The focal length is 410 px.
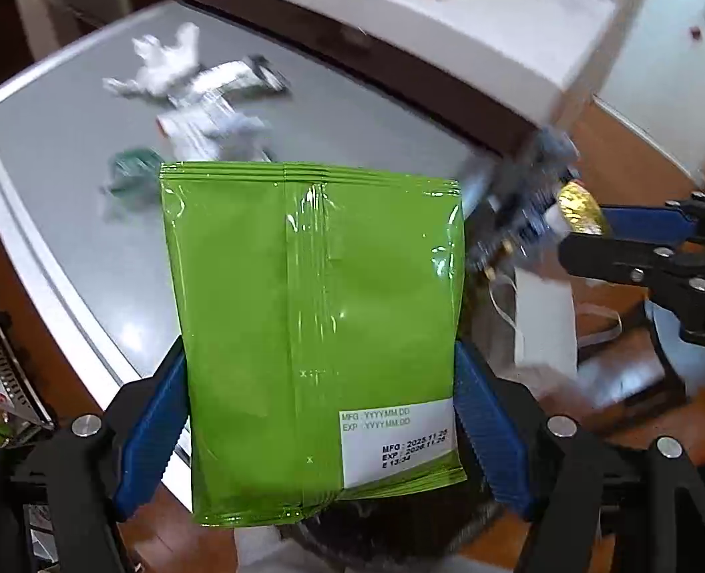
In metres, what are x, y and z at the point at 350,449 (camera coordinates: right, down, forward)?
(0.000, 0.045, 0.107)

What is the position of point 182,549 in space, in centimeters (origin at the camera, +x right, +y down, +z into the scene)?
(-36.1, 60.3, 72.5)

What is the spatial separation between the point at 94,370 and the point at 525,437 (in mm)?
236

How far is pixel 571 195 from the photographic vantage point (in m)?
0.16

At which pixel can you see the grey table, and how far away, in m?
(59, 183), 0.294 m

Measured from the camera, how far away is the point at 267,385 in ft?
0.34

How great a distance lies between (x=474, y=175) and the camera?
1.159 ft

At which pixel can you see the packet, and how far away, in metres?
(579, 210), 0.159 metres

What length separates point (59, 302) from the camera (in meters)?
0.23

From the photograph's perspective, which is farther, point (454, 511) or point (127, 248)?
point (454, 511)

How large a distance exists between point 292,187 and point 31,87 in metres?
0.52

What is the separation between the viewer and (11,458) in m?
0.06

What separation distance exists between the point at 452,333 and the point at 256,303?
0.06m

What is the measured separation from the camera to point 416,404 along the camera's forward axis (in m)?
0.11

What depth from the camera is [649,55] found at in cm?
148.6

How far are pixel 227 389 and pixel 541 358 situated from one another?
0.82 m

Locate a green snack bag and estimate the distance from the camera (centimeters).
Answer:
(312,316), 10.9 centimeters

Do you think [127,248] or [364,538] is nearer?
[127,248]

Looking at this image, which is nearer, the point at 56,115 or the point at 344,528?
the point at 56,115

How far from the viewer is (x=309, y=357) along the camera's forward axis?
107 mm
